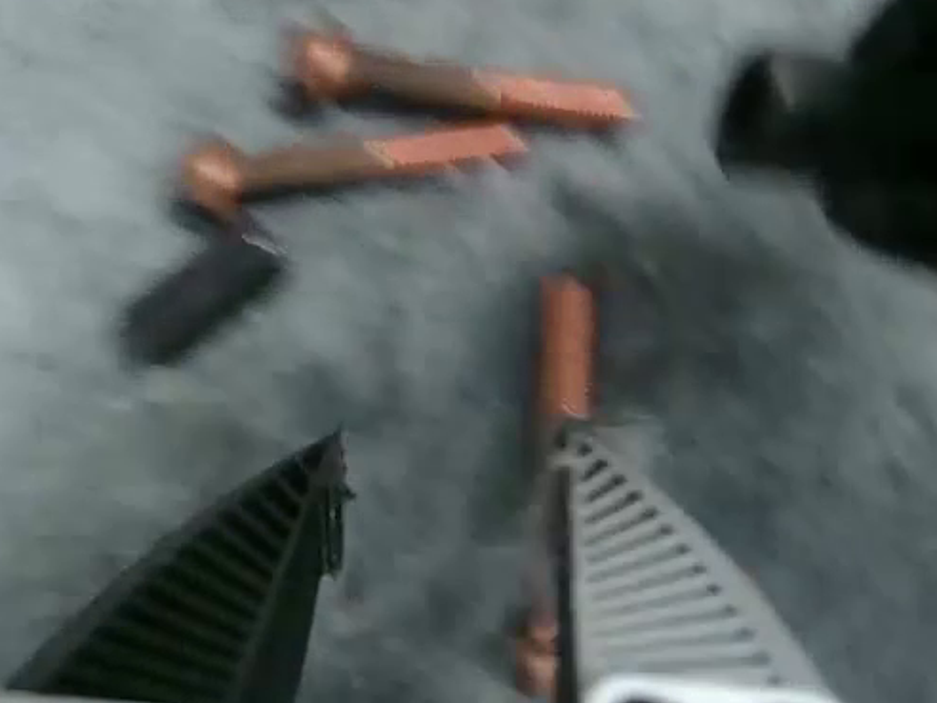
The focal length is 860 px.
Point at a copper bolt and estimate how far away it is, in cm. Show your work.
Pixel: (332, 69)
Edges: (289, 62), (623, 96)
Size in pixels = √((623 − 289)² + (96 − 62)²) = 336 px
Real size ≈ 7.2 cm
Depth = focal length × real size ÷ size in pixels = 860 × 7.2 ÷ 336 = 18.4 cm
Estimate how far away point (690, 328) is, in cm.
15.9
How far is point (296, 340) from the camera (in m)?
0.18
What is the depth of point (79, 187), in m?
0.21
